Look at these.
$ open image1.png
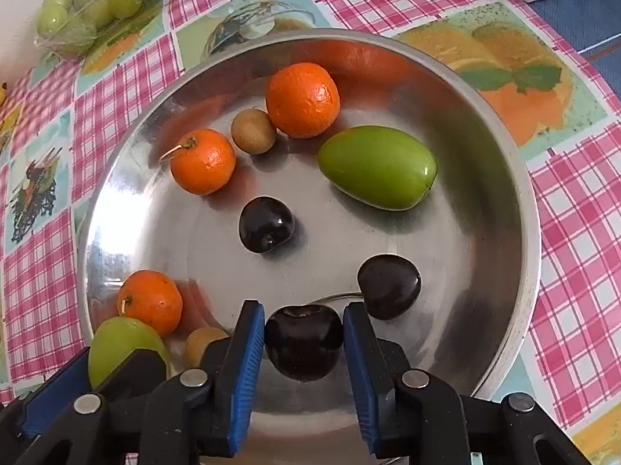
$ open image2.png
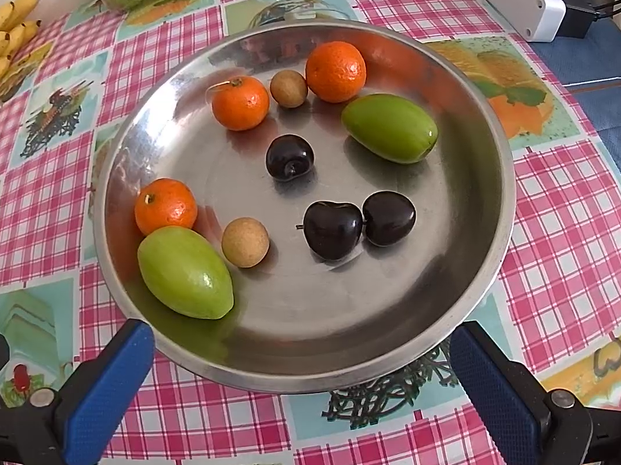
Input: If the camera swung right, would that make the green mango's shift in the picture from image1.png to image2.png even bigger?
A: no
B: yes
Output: B
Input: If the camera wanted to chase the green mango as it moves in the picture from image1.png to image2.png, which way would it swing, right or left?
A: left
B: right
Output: A
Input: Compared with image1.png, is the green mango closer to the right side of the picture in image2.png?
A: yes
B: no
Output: B
